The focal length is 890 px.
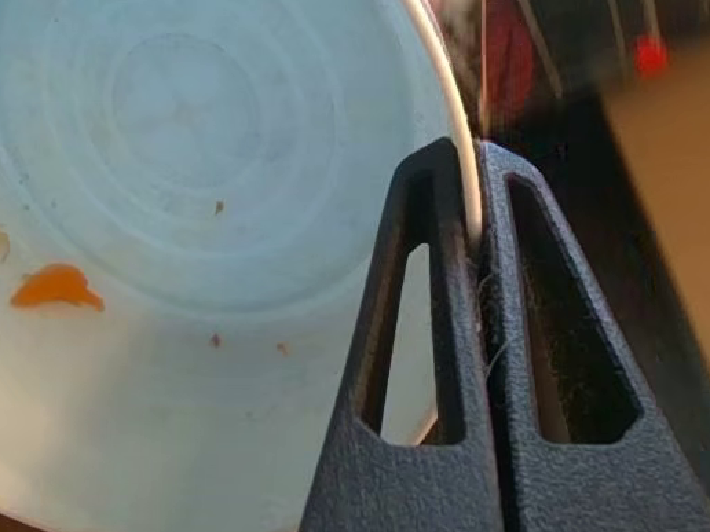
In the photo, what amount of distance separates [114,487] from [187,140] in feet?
0.225

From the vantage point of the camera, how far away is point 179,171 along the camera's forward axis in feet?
0.593

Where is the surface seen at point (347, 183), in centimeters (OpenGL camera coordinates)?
(-0.1, 1.6, -17.1)

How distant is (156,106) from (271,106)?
0.96 inches

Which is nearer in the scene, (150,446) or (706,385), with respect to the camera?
(150,446)

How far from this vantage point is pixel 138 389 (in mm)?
187

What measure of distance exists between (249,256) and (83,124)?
1.68 inches

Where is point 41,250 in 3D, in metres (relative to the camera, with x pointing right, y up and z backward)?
(-0.065, 0.003, -0.190)

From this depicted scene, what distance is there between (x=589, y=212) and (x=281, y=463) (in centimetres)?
82.7

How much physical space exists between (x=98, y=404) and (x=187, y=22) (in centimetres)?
7.9

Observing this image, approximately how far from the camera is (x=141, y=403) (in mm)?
185

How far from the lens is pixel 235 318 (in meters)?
0.191

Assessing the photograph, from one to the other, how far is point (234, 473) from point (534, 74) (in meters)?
0.929

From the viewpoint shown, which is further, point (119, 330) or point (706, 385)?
point (706, 385)

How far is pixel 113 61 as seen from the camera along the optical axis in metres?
0.172

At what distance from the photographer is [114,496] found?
175 mm

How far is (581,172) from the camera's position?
0.989 metres

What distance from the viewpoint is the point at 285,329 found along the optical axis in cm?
18.7

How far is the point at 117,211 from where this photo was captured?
188 mm

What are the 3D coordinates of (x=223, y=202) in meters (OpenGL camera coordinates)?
(-0.026, 0.013, -0.182)
